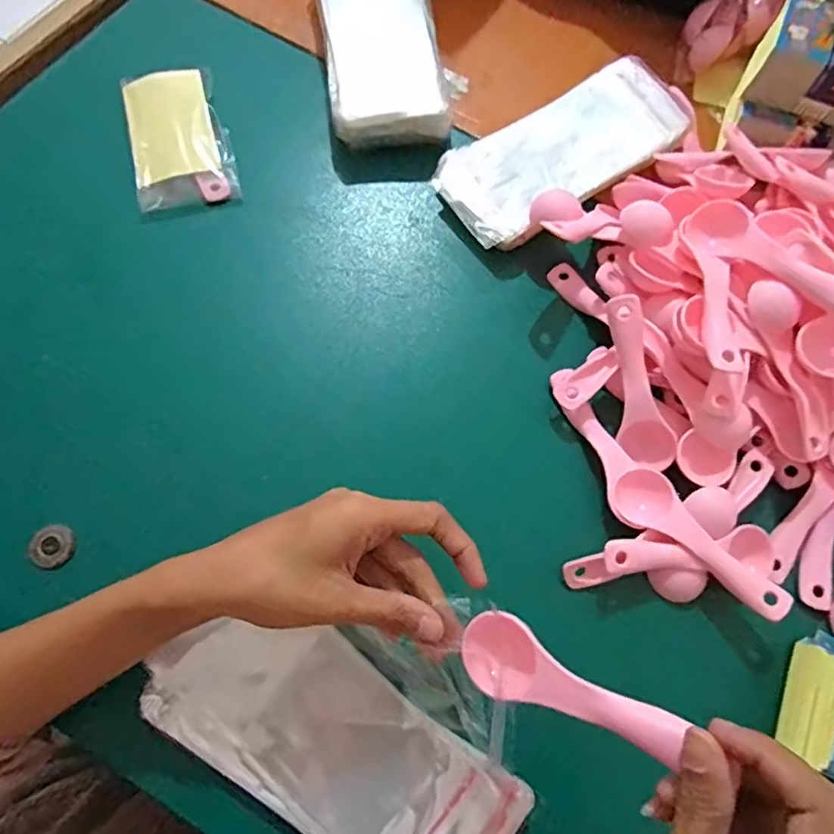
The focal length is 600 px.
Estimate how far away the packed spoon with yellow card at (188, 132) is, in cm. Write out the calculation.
Edges: (168, 70), (189, 208)
True size across the view ~ 10.3 cm
Size in pixels = sqrt((189 - 168)**2 + (208 - 70)**2) = 140 px
Distance from the camera = focal length * true size / size in pixels = 600 * 10.3 / 140 = 44.1 cm
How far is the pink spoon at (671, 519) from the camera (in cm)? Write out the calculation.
Edges: (618, 481), (793, 601)
True size across the view ~ 12.9 cm
Size in pixels = sqrt((793 - 618)**2 + (601 - 481)**2) = 212 px
Distance from the camera = focal length * true size / size in pixels = 600 * 12.9 / 212 = 36.5 cm
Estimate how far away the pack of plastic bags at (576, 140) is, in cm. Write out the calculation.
Edges: (455, 216), (664, 84)
True size across the view ~ 18.7 cm
Size in pixels = sqrt((664 - 455)**2 + (216 - 84)**2) = 247 px
Distance from the camera = focal length * true size / size in pixels = 600 * 18.7 / 247 = 45.4 cm
